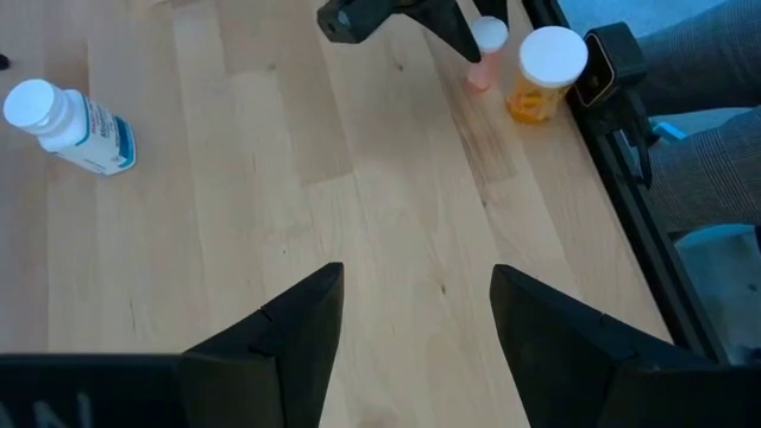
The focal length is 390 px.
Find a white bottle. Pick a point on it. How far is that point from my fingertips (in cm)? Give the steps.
Where the fingertips would meet: at (419, 284), depth ≈ 11.0 cm
White bottle: at (83, 134), depth ≈ 29.9 cm
Forward = object depth - fingertip depth = 29.9 - 11.0 = 18.9 cm
Right of the fingertips ≈ -24.6 cm
Down from the fingertips ≈ -8.4 cm
Total distance = √(forward² + right² + down²) = √(18.9² + (-24.6)² + (-8.4)²) = 32.1 cm
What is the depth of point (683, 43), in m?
0.669
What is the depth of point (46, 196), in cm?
35.5
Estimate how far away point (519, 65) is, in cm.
26.8
